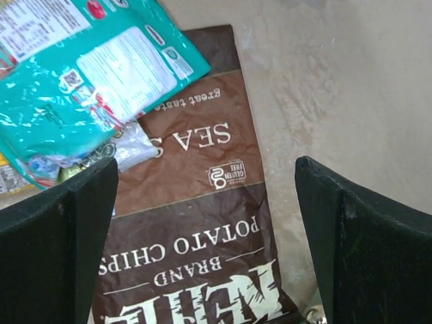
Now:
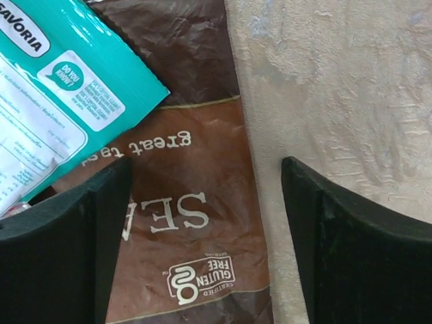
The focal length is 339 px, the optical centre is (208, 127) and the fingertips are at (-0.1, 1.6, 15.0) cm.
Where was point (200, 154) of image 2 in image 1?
[224, 100]
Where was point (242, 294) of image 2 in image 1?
[250, 186]
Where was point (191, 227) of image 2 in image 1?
[221, 142]
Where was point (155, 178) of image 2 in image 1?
[201, 115]
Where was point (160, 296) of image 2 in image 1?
[204, 184]
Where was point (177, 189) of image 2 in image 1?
[213, 121]
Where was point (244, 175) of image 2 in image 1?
[246, 110]
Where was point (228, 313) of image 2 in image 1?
[243, 196]
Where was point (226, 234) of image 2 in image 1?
[240, 146]
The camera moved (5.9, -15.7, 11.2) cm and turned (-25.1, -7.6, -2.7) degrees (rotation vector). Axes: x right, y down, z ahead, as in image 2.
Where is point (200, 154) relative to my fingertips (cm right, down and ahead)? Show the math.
In image 1: (224, 100)
Lens distortion: small
Without the rotation = (224, 100) rotated by (25.1, 7.6, 2.7) degrees = (282, -66)
Parallax in y = -66 - 154 = -220 px
Pixels from centre = -66 - 127 = -193 px
Depth = (focal length * move down - pixels from centre * move ahead) / parallax = (339 * (-15.7) - (-193) * 11.2) / (-220) = (-5322.3 - (-2161.6)) / (-220) = -3160.7 / (-220) = 14.4 cm
Right of the camera = (x - centre x) * depth / focal length = (200 - 208) * 14.4 / 339 = -0.3 cm
Down from the camera = (y - centre y) * depth / focal length = (154 - 127) * 14.4 / 339 = 1.1 cm
Offset = (right, down, depth) - fingertips = (-0.3, 1.1, 14.4) - (-0.1, 1.6, 15.0) = (-0.2, -0.5, -0.6) cm
Between the fingers? yes
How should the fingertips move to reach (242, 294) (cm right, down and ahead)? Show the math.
In image 1: (250, 186)
Lens distortion: small
Without the rotation = (250, 186) rotated by (25.1, 7.6, 2.7) degrees = (299, 37)
Parallax in y = 37 - 294 = -257 px
Pixels from centre = 37 - 127 = -90 px
Depth = (focal length * move down - pixels from centre * move ahead) / parallax = (339 * (-15.7) - (-90) * 11.2) / (-257) = (-5322.3 - (-1008)) / (-257) = -4314.3 / (-257) = 16.8 cm
Right of the camera = (x - centre x) * depth / focal length = (242 - 208) * 16.8 / 339 = 1.7 cm
Down from the camera = (y - centre y) * depth / focal length = (294 - 127) * 16.8 / 339 = 8.3 cm
Offset = (right, down, depth) - fingertips = (1.7, 8.3, 16.8) - (-0.1, 1.6, 15.0) = (1.8, 6.7, 1.8) cm
Between the fingers? no
